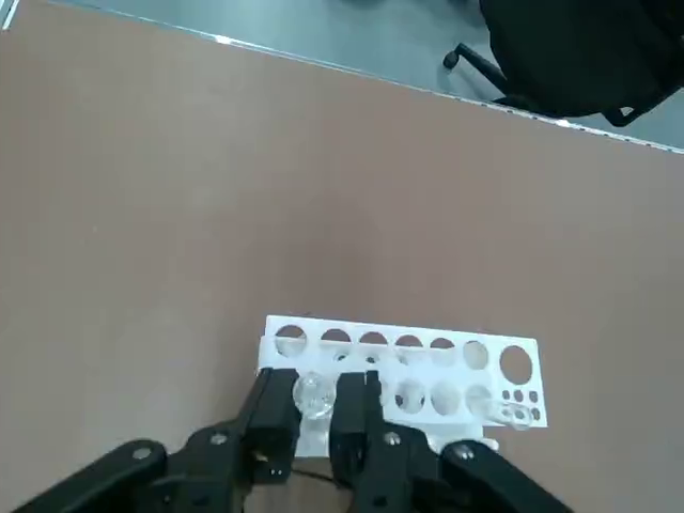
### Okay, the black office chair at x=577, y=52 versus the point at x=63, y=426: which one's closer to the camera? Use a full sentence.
Out of the black office chair at x=577, y=52 and the point at x=63, y=426, closest to the camera is the point at x=63, y=426.

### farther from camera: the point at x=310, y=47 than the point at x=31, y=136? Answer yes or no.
Yes.

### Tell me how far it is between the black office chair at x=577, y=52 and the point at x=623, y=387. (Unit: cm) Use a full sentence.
The actual distance between the black office chair at x=577, y=52 and the point at x=623, y=387 is close to 103.4 cm.

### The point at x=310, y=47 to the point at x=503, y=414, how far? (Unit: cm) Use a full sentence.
The direct distance between the point at x=310, y=47 and the point at x=503, y=414 works out to 149.4 cm.

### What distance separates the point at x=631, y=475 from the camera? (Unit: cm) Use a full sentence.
The range from the camera to the point at x=631, y=475 is 42.9 cm.

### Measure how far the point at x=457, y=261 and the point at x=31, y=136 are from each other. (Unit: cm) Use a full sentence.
Going straight from the point at x=457, y=261 to the point at x=31, y=136 covers 44.2 cm.

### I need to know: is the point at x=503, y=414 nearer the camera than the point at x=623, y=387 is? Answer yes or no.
Yes.

